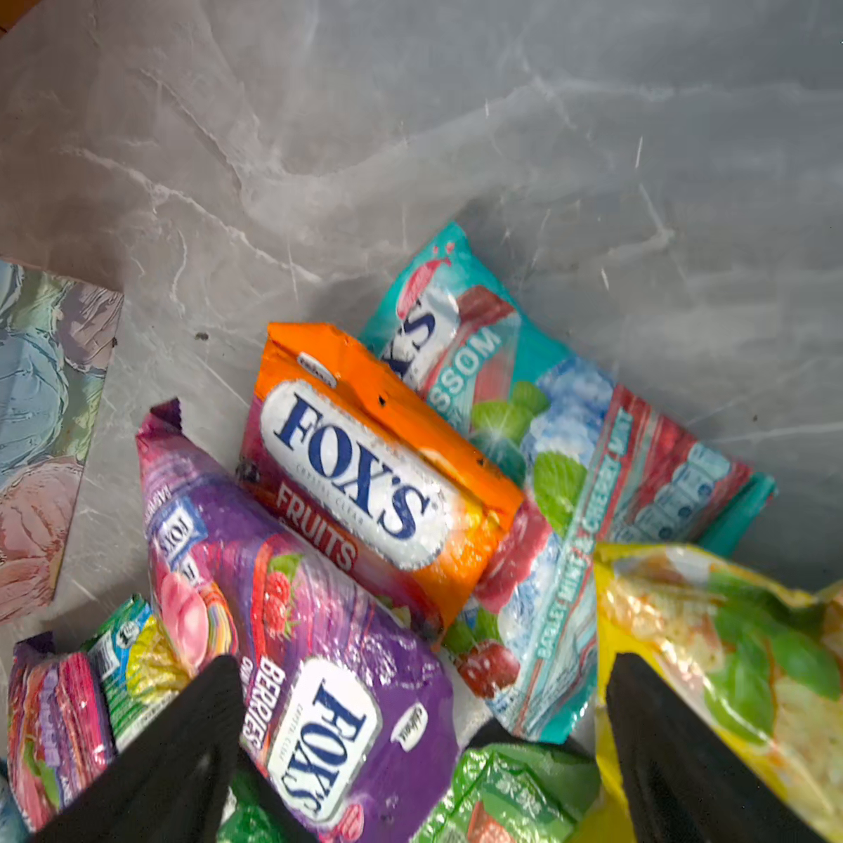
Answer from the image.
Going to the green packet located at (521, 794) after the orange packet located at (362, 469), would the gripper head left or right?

Right

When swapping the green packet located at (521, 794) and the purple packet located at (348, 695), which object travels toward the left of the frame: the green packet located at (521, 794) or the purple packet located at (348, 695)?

The green packet

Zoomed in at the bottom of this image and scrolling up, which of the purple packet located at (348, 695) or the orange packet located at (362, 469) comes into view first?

The purple packet

